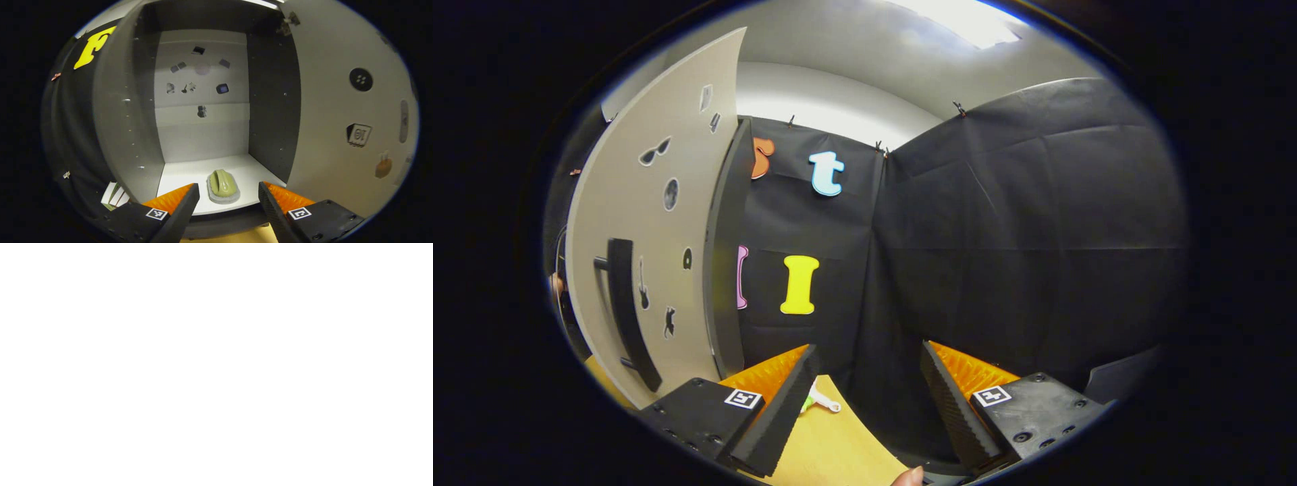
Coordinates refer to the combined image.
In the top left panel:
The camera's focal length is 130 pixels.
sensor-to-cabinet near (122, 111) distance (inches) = 7.4
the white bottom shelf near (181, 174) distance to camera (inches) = 15.1
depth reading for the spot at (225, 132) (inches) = 19.5
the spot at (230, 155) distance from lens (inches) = 20.3
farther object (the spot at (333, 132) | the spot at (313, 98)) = spot at (313, 98)
